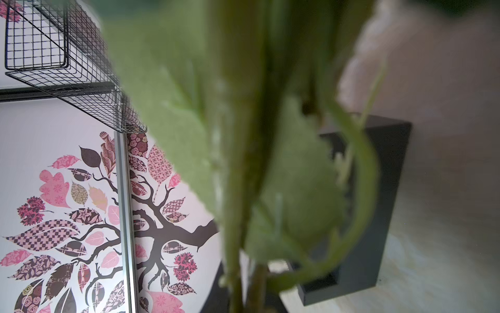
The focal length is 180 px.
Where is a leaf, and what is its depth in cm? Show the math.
Pixel: (44, 236)
Edge pixels: (38, 224), (48, 249)
Span in pixels = √((48 − 38)² + (249 − 224)²) = 27 px
Actual span ≈ 8.4 cm
Depth = focal length × actual span ÷ span in pixels = 180 × 8.4 ÷ 27 = 56.0 cm
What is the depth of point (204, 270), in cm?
63.0
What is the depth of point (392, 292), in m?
0.121
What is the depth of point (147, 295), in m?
0.596
